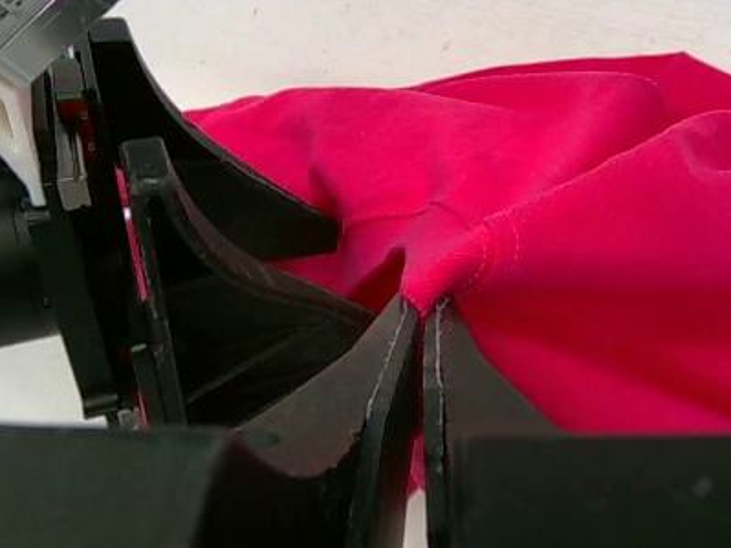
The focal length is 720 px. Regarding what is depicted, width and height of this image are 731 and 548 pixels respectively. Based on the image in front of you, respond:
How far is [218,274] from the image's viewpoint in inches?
8.09

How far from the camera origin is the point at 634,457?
0.108ft

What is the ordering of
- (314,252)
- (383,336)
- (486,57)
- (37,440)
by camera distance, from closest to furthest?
(37,440), (383,336), (314,252), (486,57)

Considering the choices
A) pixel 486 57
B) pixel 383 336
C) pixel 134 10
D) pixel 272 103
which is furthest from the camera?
pixel 134 10

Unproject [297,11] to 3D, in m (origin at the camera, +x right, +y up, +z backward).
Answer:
(-0.047, 0.184, -0.503)

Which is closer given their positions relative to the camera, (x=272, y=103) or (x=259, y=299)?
(x=259, y=299)

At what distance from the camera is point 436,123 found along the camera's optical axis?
1.034 feet

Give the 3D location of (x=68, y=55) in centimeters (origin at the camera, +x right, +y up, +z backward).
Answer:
(-8.7, 6.4, -21.8)

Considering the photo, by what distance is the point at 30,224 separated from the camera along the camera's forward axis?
18.7 cm

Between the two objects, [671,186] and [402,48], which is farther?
[402,48]

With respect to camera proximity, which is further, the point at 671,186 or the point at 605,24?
the point at 605,24

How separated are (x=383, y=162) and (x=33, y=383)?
287 mm

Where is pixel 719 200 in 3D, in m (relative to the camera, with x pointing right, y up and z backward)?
(0.105, 0.022, -0.201)

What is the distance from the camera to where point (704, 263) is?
0.202 metres

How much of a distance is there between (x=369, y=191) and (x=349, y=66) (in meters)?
0.181

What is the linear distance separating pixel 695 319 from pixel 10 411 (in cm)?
41.3

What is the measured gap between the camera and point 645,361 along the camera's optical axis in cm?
22.2

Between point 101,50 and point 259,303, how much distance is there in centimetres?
9.4

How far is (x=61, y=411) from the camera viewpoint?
45.1 centimetres

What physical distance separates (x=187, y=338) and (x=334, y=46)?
306 mm

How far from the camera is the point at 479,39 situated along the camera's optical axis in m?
0.417

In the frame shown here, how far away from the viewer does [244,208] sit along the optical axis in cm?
28.8

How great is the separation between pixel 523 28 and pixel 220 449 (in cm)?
41.0
